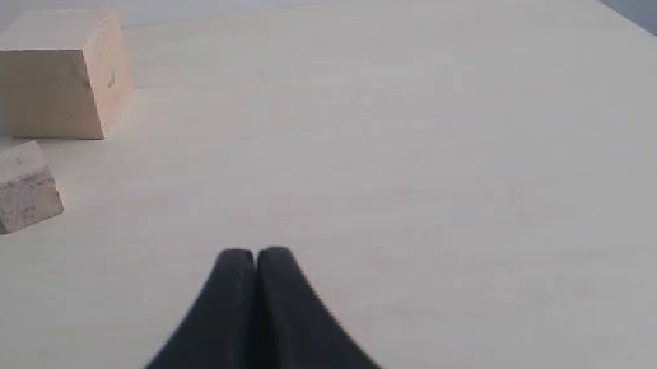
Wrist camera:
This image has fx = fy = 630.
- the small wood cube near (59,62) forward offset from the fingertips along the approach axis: 0.336 m.
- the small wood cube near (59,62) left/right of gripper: Left.
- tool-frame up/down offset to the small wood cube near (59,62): Down 0.045 m.
